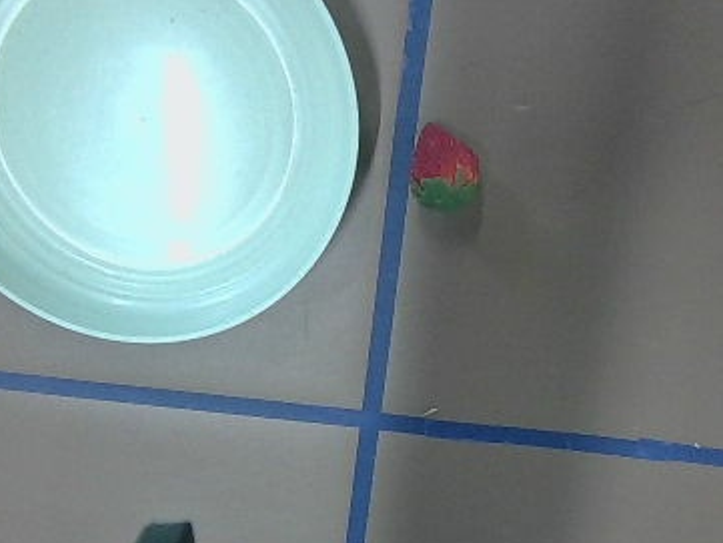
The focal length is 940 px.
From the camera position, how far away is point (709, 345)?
446 millimetres

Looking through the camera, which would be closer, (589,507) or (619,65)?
(619,65)

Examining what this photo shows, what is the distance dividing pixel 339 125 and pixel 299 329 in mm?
106

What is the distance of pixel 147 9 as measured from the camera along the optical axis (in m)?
0.411

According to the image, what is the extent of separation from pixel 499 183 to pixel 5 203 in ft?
0.739

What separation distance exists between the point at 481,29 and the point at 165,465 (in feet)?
0.875

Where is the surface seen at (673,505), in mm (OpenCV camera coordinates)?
(162, 122, 473)

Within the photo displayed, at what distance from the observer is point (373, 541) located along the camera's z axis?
490 mm

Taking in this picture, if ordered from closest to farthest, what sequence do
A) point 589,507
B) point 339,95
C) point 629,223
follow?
point 339,95 < point 629,223 < point 589,507

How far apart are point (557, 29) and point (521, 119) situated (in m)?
0.041

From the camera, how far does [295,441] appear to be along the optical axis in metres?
0.475

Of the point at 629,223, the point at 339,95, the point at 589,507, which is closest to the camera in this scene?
the point at 339,95

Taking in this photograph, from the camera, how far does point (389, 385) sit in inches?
18.22

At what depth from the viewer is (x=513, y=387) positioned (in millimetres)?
459

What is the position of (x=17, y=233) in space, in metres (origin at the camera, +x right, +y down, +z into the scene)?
(-0.157, -0.017, 0.437)

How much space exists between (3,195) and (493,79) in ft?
0.746

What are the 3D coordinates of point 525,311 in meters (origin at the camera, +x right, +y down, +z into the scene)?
(0.079, 0.019, 0.447)

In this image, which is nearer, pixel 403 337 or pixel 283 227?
pixel 283 227

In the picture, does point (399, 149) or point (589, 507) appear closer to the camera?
point (399, 149)

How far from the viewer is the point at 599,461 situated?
0.468m

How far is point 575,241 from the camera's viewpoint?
0.435 meters

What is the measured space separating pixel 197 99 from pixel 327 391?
15.3cm

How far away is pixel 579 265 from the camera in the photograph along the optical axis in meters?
0.439
